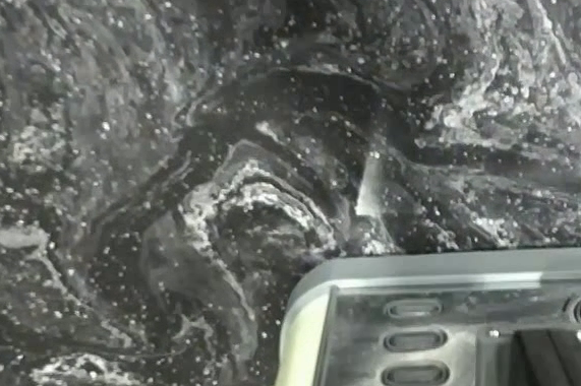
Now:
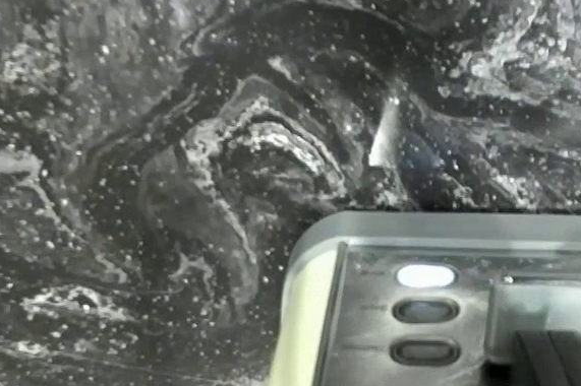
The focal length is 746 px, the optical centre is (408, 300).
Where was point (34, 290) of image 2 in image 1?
[43, 360]
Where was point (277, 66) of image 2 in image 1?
[264, 130]
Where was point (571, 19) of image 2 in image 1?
[531, 69]
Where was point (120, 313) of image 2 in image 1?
[126, 378]
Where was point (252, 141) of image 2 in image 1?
[245, 202]
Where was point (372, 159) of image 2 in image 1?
[358, 211]
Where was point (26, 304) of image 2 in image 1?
[36, 375]
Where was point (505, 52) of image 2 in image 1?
[473, 103]
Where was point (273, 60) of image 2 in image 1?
[260, 125]
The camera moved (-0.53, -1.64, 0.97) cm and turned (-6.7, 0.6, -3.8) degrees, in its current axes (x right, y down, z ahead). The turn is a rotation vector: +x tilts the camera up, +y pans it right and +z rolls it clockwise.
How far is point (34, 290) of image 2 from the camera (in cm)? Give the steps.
In image 1: (43, 360)
Lens distortion: small
Corrected for the turn = (43, 360) rotated by (6.7, -0.6, 3.8) degrees = (33, 248)
Parallax in y = 248 − 290 = -42 px
Pixels from centre = 248 − 300 = -52 px
Depth = (focal length × move down − pixels from centre × move ahead) / parallax = (746 × (-1.64) − (-52) × 0.97) / (-42) = (-1223.44 − (-50.44)) / (-42) = -1173 / (-42) = 27.9 cm
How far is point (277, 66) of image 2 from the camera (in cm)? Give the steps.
In image 1: (264, 130)
Lens distortion: small
Corrected for the turn = (264, 130) rotated by (6.7, -0.6, 3.8) degrees = (266, 25)
Parallax in y = 25 − 66 = -41 px
Pixels from centre = 25 − 300 = -275 px
Depth = (focal length × move down − pixels from centre × move ahead) / parallax = (746 × (-1.64) − (-275) × 0.97) / (-41) = (-1223.44 − (-266.75)) / (-41) = -956.69 / (-41) = 23.3 cm
